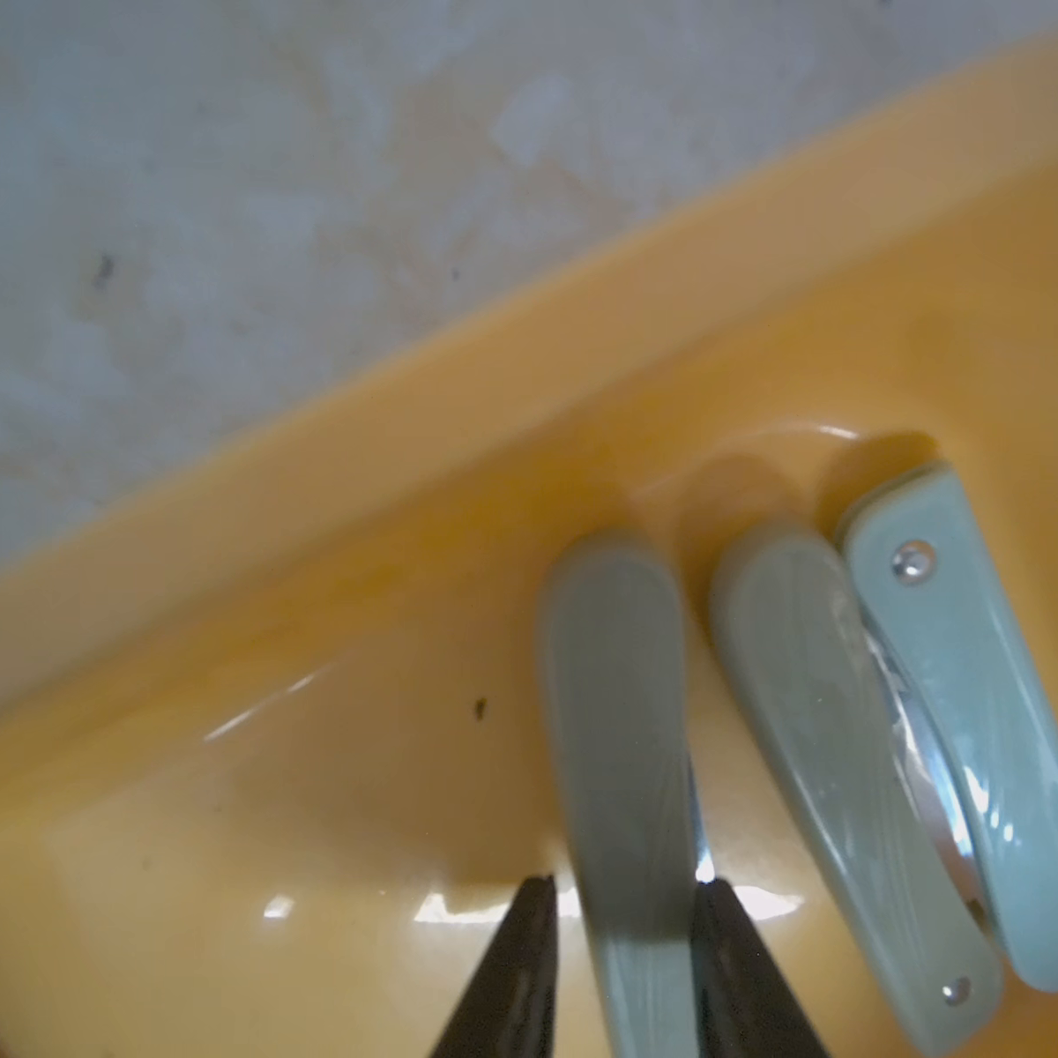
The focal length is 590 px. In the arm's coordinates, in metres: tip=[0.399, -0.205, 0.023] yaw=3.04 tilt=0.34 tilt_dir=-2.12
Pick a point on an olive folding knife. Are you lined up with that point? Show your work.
Olive folding knife: at (833, 752)
Going straight down, the gripper lands at: (603, 885)
Offset right in the image ≈ 0.037 m
Offset up in the image ≈ 0.020 m
Image right, in the arm's axes = (cos(yaw), sin(yaw)) = (cos(3.04), sin(3.04)) = (-0.995, 0.101)
Image up, in the arm's axes = (-sin(yaw), cos(yaw)) = (-0.101, -0.995)
Move = offset right × image right + offset up × image up = 0.037 × (-0.995, 0.101) + 0.020 × (-0.101, -0.995) = (-0.039, -0.016) m
Target = tip + move = (0.399, -0.205) + (-0.039, -0.016) = (0.360, -0.221) m
Length of the move = √((-0.039)² + (-0.016)²) = 0.042 m
Lined up (within 0.02 m)? 0.042 ≥ 0.02, so no
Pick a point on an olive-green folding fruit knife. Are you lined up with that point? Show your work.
Olive-green folding fruit knife: at (621, 734)
Going straight down, the gripper lands at: (603, 885)
Offset right in the image ≈ 0.001 m
Offset up in the image ≈ 0.029 m
Image right, in the arm's axes = (cos(yaw), sin(yaw)) = (cos(3.04), sin(3.04)) = (-0.995, 0.101)
Image up, in the arm's axes = (-sin(yaw), cos(yaw)) = (-0.101, -0.995)
Move = offset right × image right + offset up × image up = 0.001 × (-0.995, 0.101) + 0.029 × (-0.101, -0.995) = (-0.004, -0.029) m
Target = tip + move = (0.399, -0.205) + (-0.004, -0.029) = (0.395, -0.234) m
Length of the move = √((-0.004)² + (-0.029)²) = 0.029 m
Lined up (within 0.02 m)? 0.029 ≥ 0.02, so no
